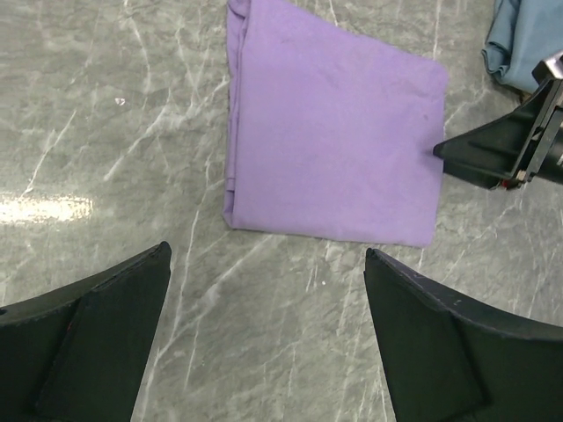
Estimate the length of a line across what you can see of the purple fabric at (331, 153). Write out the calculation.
Actual size ~ 21.6 cm
Endpoints: (327, 237), (338, 28)
Size in the image = sqrt((338 - 327)**2 + (237 - 28)**2) = 209 px
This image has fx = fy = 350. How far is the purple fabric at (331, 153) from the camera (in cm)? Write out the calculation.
Depth = focal length * actual size / size in the image = 350 * 21.6 / 209 = 36.2 cm
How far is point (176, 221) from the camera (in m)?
0.296
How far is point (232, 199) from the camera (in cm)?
31.4
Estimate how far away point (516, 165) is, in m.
0.331
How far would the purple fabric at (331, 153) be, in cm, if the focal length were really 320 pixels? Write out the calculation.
Depth = focal length * actual size / size in the image = 320 * 21.6 / 209 = 33.1 cm
